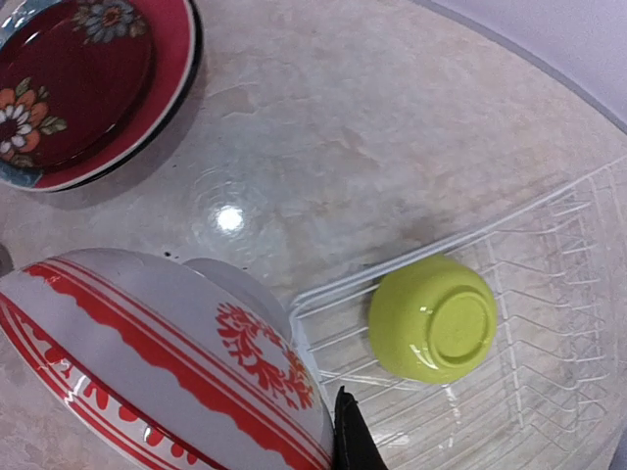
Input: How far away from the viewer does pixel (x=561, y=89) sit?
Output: 15.1 in.
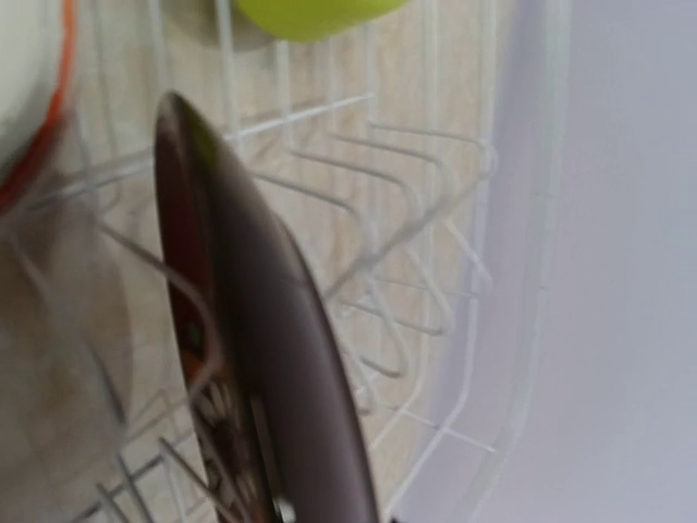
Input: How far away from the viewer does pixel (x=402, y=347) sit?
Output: 16.9 in.
